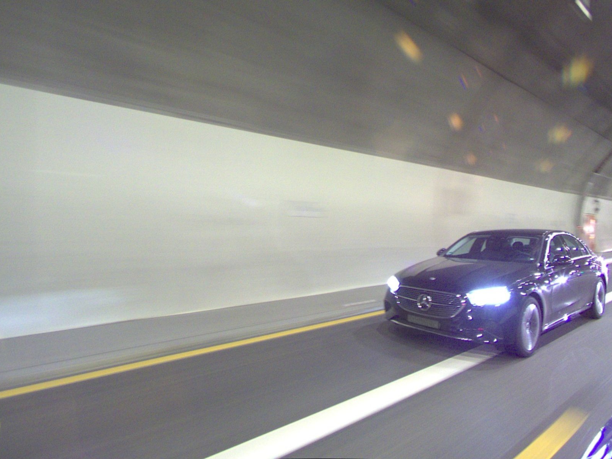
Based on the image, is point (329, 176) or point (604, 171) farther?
point (604, 171)

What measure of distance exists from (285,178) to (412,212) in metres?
4.24

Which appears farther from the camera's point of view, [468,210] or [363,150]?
[468,210]

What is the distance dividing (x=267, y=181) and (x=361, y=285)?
10.2 ft

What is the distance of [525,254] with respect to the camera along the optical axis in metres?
6.07

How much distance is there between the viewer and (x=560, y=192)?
54.5 ft

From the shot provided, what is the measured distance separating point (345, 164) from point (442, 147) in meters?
3.53

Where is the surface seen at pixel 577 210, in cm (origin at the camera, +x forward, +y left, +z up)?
(1845, -1363, 93)

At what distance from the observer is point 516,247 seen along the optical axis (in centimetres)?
722

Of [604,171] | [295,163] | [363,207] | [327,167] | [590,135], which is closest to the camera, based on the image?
[295,163]

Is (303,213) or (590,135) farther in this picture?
(590,135)

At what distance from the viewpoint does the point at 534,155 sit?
13.6 m

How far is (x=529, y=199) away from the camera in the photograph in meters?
14.8

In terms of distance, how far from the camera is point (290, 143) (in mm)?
7381

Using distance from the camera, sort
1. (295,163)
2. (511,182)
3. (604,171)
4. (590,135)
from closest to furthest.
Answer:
(295,163) → (511,182) → (590,135) → (604,171)

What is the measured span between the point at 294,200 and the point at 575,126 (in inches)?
494

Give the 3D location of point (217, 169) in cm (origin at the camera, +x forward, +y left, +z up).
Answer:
(661, 152, 100)

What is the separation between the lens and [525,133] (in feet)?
40.5

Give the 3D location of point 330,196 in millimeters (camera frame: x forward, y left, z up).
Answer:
(8268, -546, 690)

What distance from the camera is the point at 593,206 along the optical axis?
19942 millimetres

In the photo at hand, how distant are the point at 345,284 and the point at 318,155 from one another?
269 cm

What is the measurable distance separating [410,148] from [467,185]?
3.24 m

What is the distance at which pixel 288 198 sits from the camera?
758 cm
